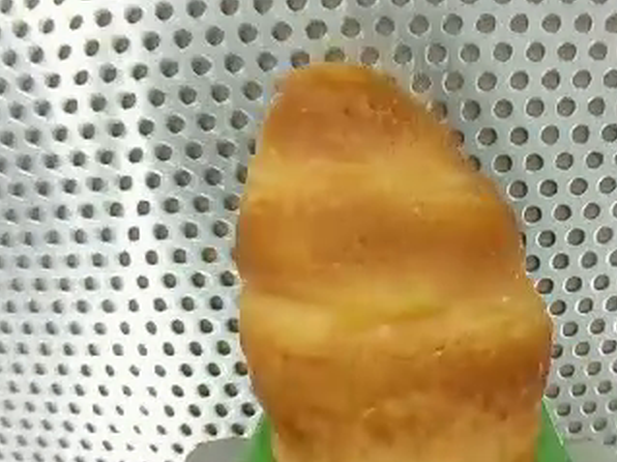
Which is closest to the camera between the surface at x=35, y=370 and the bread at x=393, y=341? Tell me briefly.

That would be the bread at x=393, y=341.

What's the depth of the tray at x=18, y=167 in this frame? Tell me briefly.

Approximately 18.1cm.

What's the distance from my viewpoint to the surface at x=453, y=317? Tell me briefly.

About 9.7cm.

